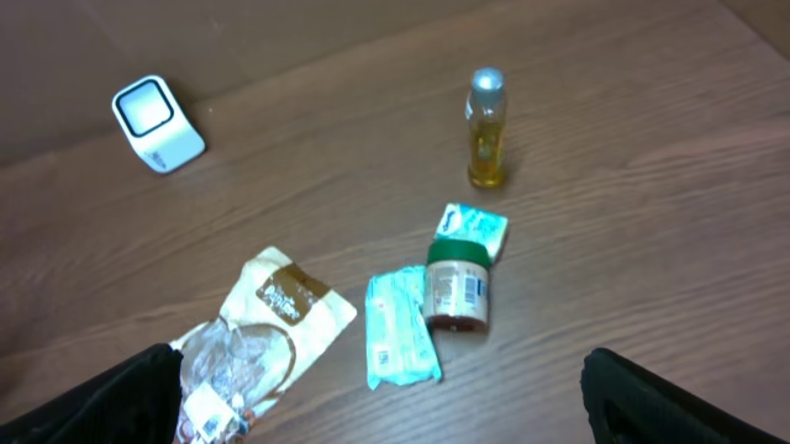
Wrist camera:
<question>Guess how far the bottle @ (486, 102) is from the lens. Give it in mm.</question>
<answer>396</answer>
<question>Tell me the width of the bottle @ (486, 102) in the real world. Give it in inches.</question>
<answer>1.4</answer>
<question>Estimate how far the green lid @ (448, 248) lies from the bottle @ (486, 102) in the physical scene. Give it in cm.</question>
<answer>15.2</answer>
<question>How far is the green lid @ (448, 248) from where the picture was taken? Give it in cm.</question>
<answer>41.9</answer>
